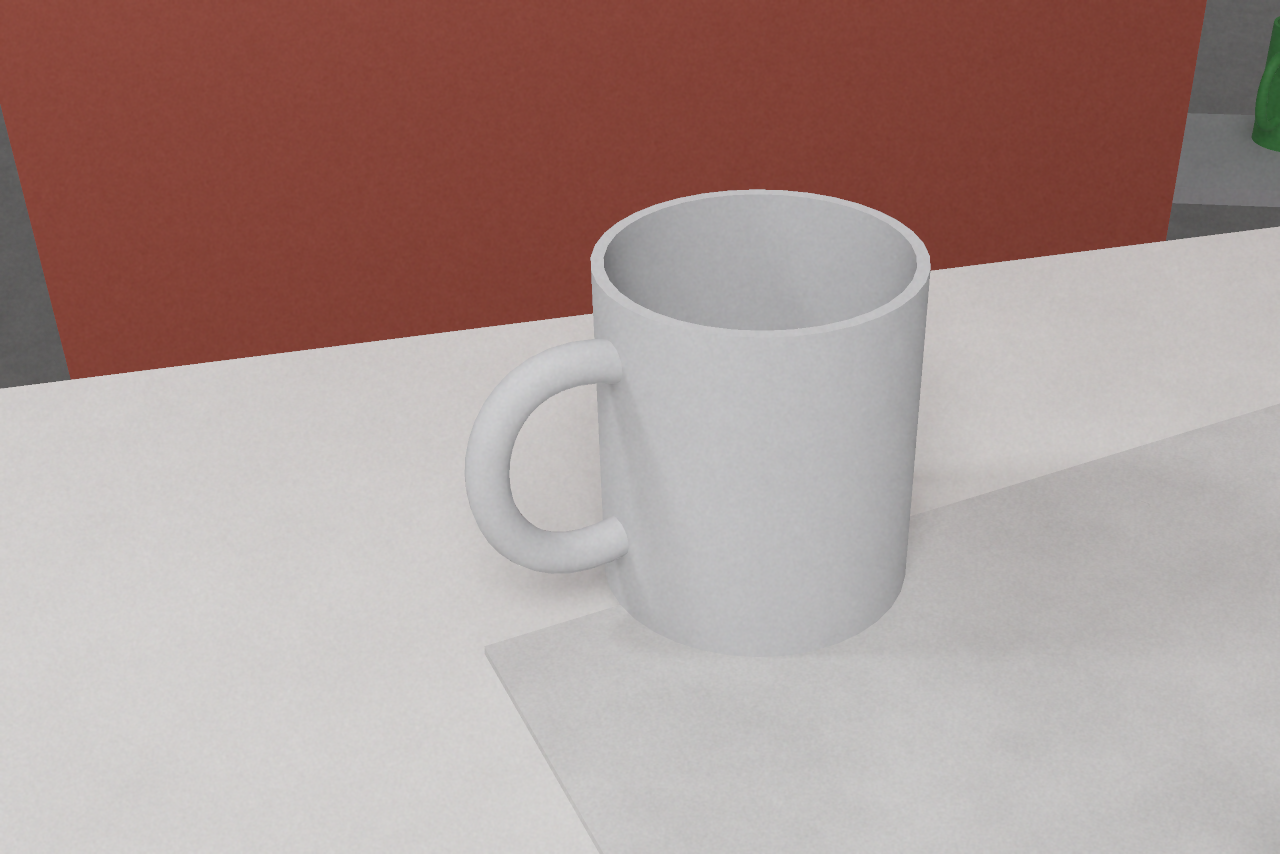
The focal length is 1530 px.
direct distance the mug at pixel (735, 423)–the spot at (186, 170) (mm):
437
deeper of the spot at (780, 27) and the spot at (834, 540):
spot at (780, 27)
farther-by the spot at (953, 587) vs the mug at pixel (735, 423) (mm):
54
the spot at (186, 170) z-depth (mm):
686
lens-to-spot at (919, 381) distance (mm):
353
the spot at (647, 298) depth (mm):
382
